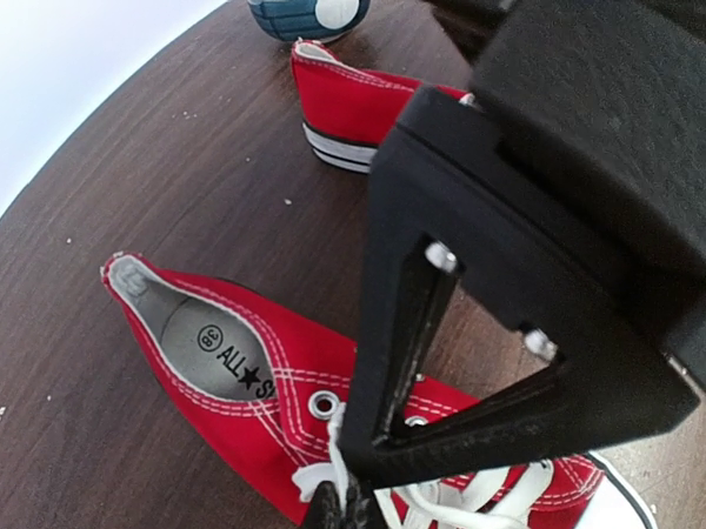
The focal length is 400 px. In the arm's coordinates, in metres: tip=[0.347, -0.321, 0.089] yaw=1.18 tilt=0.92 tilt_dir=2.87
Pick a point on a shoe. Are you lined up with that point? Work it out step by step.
Shoe: pixel (351, 105)
Where the gripper would land if it went straight down: (368, 494)
Gap right in the picture ≈ 0.000 m
Gap up in the picture ≈ 0.186 m
Picture right, in the arm's axes = (cos(yaw), sin(yaw)) = (cos(1.18), sin(1.18)) = (0.381, 0.925)
Picture up, in the arm's axes = (-sin(yaw), cos(yaw)) = (-0.925, 0.381)
Move = gap right × picture right + gap up × picture up = 0.000 × (0.381, 0.925) + 0.186 × (-0.925, 0.381) = (-0.172, 0.071) m
New position = tip + move = (0.347, -0.321) + (-0.172, 0.071) = (0.175, -0.250) m
Length of the move = √((-0.172)² + 0.071²) = 0.186 m
Lined up (within 0.02 m)? 0.186 ≥ 0.02, so no
